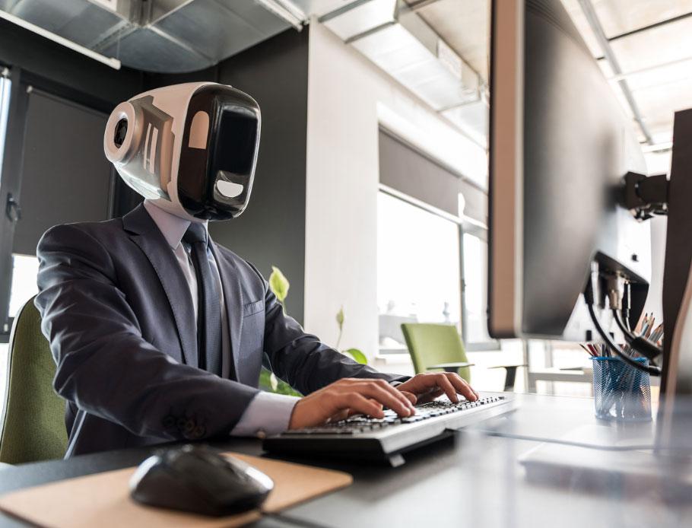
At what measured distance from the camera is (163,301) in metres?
1.06

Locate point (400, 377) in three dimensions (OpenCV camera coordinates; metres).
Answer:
(0.11, 0.22, 1.07)

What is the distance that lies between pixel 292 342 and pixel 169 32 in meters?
2.65

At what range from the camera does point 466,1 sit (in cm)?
357

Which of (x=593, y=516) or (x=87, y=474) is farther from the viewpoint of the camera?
(x=87, y=474)

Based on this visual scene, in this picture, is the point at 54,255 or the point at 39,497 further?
the point at 54,255

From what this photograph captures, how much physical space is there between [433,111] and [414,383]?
4.31m

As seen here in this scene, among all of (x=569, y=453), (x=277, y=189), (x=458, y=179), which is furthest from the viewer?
(x=458, y=179)

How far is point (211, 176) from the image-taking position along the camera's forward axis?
103 centimetres

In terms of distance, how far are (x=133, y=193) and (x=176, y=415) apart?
348 centimetres

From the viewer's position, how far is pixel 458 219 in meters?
5.59

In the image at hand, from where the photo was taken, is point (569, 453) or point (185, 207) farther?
point (185, 207)

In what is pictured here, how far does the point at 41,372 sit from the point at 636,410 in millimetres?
1076

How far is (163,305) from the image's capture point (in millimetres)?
1056

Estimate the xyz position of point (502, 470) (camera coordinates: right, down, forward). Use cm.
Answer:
(17, 23, 59)

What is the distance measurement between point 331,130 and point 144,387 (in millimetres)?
3064

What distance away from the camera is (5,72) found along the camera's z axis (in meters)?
3.24

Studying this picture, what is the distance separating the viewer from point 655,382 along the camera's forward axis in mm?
911

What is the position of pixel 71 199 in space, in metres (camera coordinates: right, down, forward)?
(-1.79, -0.42, 3.53)

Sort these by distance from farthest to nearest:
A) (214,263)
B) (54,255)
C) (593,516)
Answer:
(214,263) → (54,255) → (593,516)

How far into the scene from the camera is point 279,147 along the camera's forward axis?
11.5ft

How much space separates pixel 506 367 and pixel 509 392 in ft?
3.79

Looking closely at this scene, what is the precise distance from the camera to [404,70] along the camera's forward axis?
161 inches
